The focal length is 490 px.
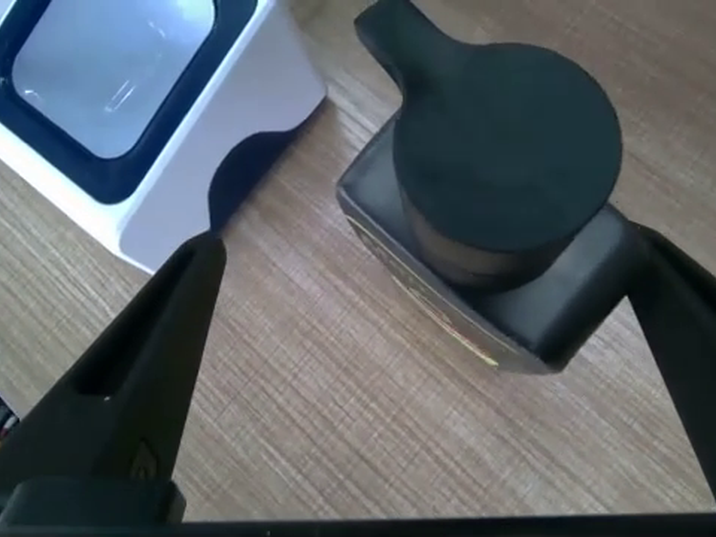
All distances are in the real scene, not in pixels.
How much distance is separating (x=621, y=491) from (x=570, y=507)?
19 millimetres

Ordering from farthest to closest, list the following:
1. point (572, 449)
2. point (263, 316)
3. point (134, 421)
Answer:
point (263, 316) → point (572, 449) → point (134, 421)

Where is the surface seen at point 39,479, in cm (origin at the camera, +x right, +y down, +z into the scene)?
(-4.1, 2.7, 6.4)

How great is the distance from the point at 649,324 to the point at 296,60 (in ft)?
0.490

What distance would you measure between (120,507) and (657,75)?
0.233m

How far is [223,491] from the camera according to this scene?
0.652 ft

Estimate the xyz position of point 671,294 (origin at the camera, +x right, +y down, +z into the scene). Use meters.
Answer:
(0.060, 0.005, 0.091)

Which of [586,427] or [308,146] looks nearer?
[586,427]

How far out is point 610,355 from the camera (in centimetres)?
18.2

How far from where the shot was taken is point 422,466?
0.187m

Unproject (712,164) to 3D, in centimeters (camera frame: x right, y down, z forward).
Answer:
(14.0, -4.1, 18.8)

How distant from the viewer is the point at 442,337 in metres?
0.194

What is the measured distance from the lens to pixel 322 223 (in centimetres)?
21.2

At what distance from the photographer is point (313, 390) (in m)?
0.200

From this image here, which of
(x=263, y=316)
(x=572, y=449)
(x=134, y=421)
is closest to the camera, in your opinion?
(x=134, y=421)

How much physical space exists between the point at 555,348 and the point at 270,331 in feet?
0.450

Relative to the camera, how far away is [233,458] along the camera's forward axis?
20.1 cm

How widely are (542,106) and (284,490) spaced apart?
177mm

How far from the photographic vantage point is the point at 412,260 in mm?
99

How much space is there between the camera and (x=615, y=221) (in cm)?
9.3

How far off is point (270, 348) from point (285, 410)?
0.026 m

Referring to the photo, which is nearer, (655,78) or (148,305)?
(148,305)

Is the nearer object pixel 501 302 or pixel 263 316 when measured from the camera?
pixel 501 302
